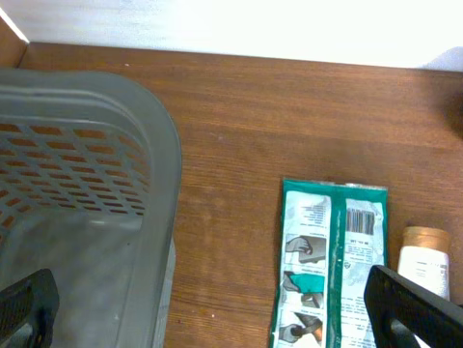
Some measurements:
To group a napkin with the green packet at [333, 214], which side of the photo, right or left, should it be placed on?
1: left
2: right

2: right

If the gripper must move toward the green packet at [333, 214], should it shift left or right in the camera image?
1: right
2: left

1: right

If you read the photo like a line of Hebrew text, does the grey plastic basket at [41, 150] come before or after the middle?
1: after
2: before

1: after

